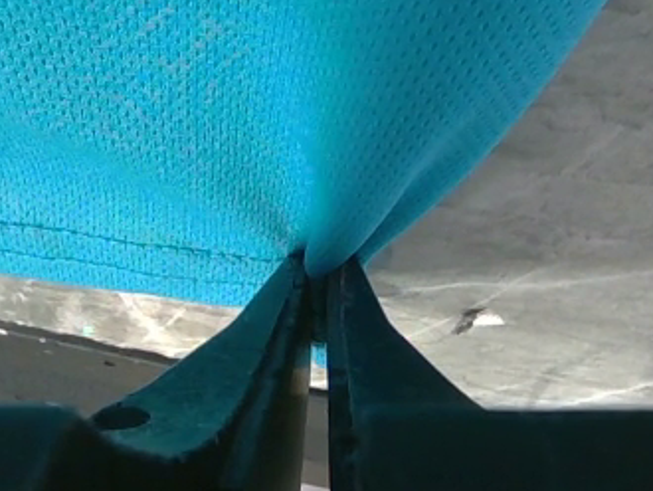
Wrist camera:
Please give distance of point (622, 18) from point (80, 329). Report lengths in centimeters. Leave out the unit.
17.8
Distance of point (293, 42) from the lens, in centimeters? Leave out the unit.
9.5
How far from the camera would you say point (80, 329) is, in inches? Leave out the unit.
8.7
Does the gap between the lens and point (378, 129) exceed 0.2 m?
No
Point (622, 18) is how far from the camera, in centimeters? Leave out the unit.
8.4
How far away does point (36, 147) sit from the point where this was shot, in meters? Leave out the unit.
0.124
